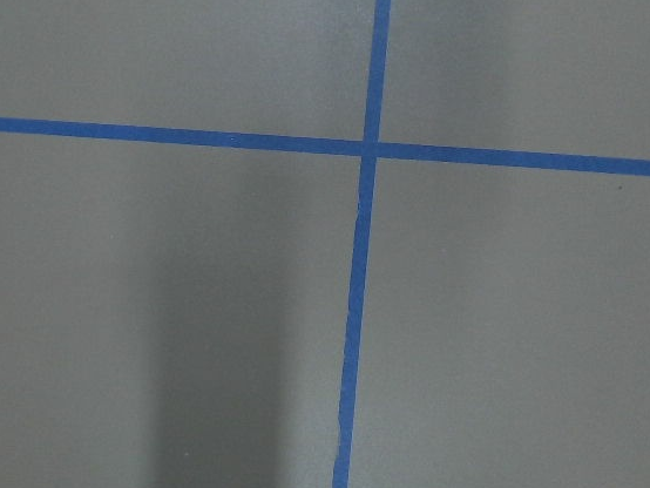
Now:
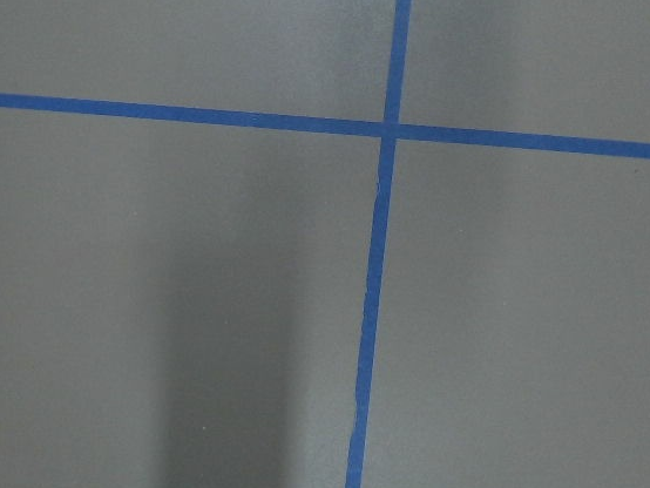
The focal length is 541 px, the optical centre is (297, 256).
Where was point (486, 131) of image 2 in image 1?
[468, 149]
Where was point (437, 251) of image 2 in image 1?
[419, 271]
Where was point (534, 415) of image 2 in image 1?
[519, 436]
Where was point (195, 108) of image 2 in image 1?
[171, 128]
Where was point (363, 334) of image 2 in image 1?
[346, 357]
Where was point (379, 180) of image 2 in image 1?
[360, 199]
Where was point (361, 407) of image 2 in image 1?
[346, 430]
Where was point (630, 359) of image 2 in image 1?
[616, 378]
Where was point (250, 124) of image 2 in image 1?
[228, 145]
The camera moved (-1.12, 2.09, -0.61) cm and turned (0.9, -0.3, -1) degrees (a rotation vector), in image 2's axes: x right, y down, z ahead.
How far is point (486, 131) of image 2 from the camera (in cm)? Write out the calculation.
Match in image 1: (468, 149)
Lens distortion: small
Corrected for the turn = (468, 149) rotated by (-0.9, 0.3, 1) degrees = (472, 161)
Parallax in y = 161 − 131 = 30 px
Pixels from centre = 161 − 256 = -95 px
Depth = (focal length × move down − pixels from centre × move ahead) ÷ parallax = (541 × 2.09 − (-95) × (-0.61)) ÷ 30 = (1130.69 − 57.95) ÷ 30 = 1072.74 ÷ 30 = 35.8 cm
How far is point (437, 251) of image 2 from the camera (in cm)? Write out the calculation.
Match in image 1: (419, 271)
Lens distortion: small
Corrected for the turn = (419, 271) rotated by (-0.9, 0.3, 1) degrees = (422, 282)
Parallax in y = 282 − 251 = 31 px
Pixels from centre = 282 − 256 = 26 px
Depth = (focal length × move down − pixels from centre × move ahead) ÷ parallax = (541 × 2.09 − 26 × (-0.61)) ÷ 31 = (1130.69 − (-15.86)) ÷ 31 = 1146.55 ÷ 31 = 37.0 cm
